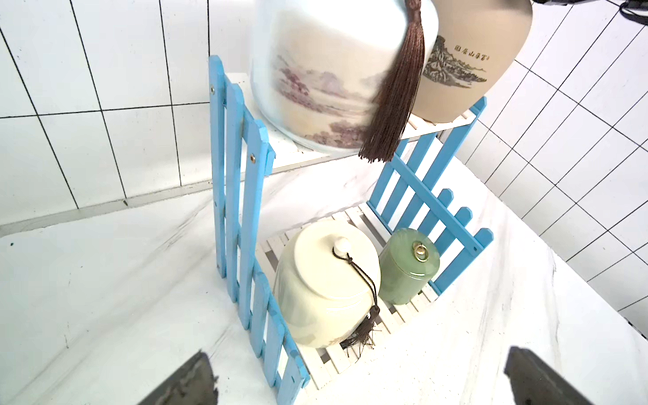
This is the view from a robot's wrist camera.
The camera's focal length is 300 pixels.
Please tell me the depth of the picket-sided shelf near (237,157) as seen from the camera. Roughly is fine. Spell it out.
Two hundred fifty-one millimetres.
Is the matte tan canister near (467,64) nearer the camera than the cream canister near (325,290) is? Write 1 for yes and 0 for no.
1
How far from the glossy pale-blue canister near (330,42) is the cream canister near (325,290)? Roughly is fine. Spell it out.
Two hundred twenty-two millimetres.
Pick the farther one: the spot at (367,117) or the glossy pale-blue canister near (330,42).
The spot at (367,117).
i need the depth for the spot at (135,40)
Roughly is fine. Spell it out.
Three hundred sixty-six millimetres.
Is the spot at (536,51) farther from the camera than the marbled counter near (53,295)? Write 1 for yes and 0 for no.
1
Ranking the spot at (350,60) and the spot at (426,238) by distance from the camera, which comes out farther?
The spot at (426,238).
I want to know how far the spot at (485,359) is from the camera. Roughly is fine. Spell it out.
Four hundred fifty millimetres.
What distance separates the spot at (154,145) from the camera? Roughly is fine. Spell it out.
Four hundred sixty-two millimetres.
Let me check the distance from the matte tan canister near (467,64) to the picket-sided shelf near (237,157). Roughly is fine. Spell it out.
Two hundred ten millimetres.
